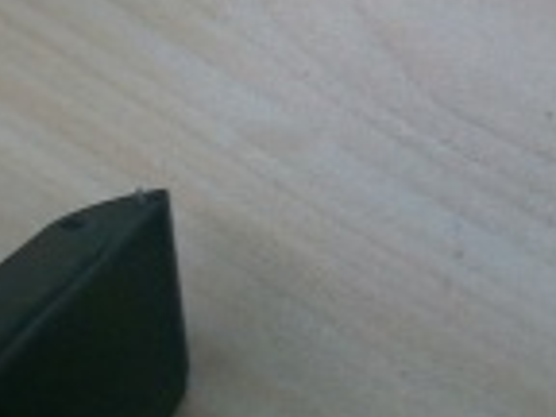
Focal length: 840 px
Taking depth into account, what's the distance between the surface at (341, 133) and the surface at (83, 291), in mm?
About 50 mm.
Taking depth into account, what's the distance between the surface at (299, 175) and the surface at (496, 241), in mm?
About 28 mm.
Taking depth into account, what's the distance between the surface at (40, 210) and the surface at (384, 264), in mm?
About 46 mm.
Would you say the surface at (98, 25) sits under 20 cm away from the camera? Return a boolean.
True
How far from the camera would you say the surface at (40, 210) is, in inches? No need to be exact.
About 5 in.
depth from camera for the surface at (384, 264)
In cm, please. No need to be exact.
About 11 cm.
